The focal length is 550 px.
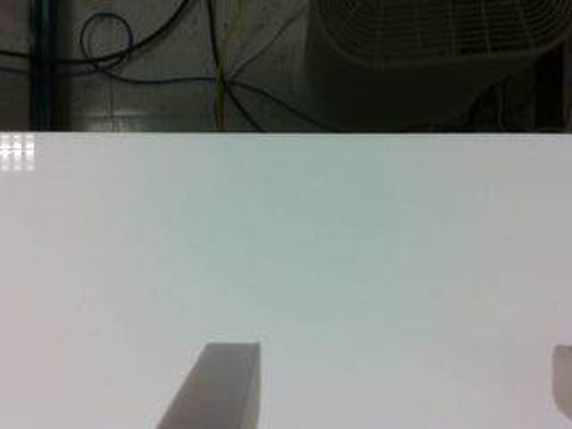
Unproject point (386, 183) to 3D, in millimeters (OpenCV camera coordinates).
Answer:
(55, -17, 303)

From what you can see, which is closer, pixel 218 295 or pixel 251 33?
pixel 218 295

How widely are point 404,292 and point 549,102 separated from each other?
1.145 metres

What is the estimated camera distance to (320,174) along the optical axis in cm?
30.3

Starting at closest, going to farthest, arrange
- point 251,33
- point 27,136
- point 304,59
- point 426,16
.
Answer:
1. point 27,136
2. point 426,16
3. point 304,59
4. point 251,33

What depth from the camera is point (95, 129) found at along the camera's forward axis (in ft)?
4.158

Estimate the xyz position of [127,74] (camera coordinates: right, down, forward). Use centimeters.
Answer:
(-36.5, -31.9, 126.4)

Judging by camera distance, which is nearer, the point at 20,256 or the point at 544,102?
the point at 20,256

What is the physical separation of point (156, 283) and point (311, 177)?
10.4cm

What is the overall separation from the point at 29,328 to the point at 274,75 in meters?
1.035

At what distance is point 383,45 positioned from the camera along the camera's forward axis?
0.803 meters

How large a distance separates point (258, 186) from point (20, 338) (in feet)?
0.506

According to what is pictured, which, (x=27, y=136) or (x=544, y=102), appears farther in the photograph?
(x=544, y=102)

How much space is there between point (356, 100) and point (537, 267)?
727mm

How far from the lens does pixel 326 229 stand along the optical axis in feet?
0.993

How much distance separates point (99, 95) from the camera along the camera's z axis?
1.264 m

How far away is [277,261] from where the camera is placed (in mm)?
303

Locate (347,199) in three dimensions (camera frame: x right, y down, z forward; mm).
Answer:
(34, -8, 303)

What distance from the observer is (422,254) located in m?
0.303

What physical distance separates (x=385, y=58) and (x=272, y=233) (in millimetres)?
577

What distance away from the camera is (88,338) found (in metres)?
0.302

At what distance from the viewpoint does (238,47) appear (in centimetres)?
125.9

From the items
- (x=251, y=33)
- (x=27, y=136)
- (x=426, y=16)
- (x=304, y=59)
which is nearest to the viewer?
(x=27, y=136)
